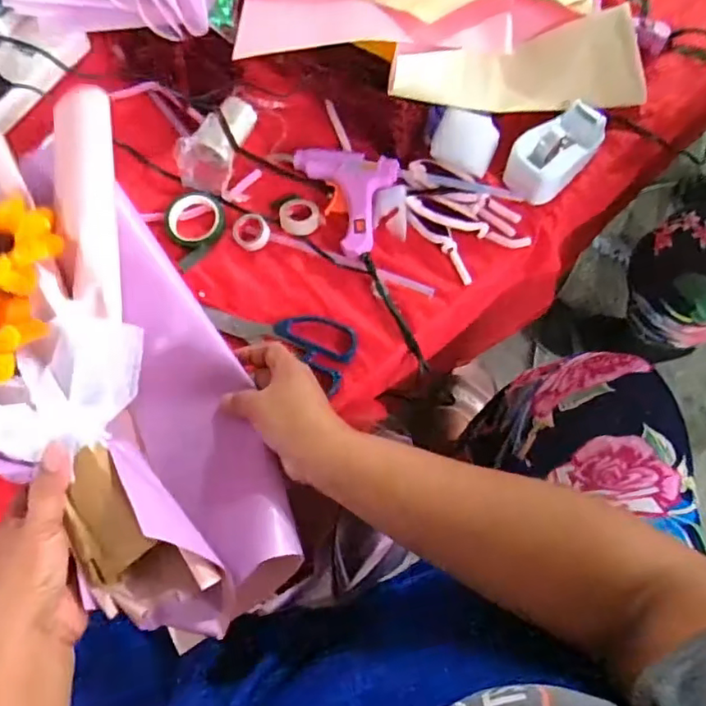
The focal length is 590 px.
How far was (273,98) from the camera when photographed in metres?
0.604

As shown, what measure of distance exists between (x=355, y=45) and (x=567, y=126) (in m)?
0.218

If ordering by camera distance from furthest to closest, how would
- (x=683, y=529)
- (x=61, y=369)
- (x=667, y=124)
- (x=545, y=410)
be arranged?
1. (x=667, y=124)
2. (x=545, y=410)
3. (x=683, y=529)
4. (x=61, y=369)

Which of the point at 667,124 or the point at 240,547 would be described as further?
the point at 667,124

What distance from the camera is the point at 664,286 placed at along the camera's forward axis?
2.081 ft

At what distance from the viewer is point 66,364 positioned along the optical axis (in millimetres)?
415

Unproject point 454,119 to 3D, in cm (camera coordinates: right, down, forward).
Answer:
(9.4, -21.7, 54.6)

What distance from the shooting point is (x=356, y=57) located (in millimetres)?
564

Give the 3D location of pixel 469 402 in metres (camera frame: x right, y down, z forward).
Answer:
(0.189, 0.081, 0.957)

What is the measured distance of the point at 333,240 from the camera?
0.560 m

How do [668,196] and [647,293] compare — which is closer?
[647,293]

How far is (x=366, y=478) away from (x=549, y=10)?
47.5 cm

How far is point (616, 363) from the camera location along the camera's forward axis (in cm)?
54.6

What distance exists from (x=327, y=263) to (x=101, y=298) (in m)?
0.206

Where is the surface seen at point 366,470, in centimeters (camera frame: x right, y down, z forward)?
(0.9, 8.1, 40.3)

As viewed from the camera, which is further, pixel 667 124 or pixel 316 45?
pixel 667 124

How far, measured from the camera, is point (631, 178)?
2.096ft

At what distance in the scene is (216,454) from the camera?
1.569 feet

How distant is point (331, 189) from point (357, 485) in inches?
11.99

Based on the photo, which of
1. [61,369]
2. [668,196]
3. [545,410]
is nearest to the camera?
[61,369]

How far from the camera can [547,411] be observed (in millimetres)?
547

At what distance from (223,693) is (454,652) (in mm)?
163

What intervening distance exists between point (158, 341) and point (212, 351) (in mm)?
44
